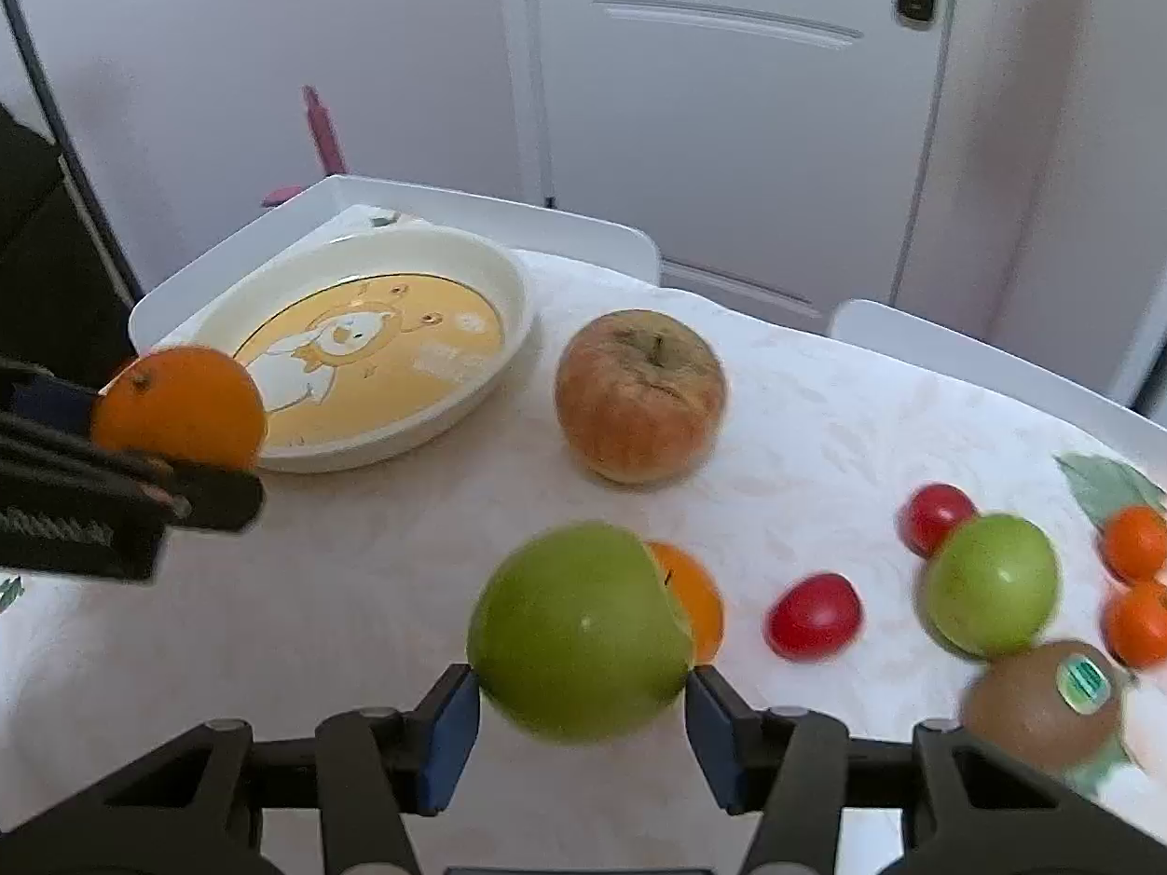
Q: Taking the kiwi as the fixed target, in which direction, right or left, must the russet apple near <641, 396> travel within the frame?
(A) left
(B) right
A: B
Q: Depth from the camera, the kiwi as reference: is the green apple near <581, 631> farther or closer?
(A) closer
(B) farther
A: A
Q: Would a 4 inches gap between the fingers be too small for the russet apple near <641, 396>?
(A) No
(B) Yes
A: A
